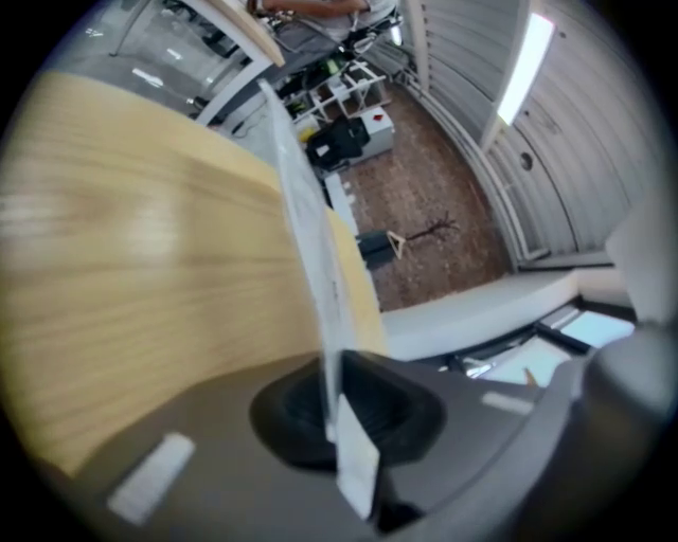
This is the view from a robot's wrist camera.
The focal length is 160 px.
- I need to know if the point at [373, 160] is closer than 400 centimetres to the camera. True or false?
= True
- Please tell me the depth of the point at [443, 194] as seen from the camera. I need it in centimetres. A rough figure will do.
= 214
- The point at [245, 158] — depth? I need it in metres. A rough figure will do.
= 0.12
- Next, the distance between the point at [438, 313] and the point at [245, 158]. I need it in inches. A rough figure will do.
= 74
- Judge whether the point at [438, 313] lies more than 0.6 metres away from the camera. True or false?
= True
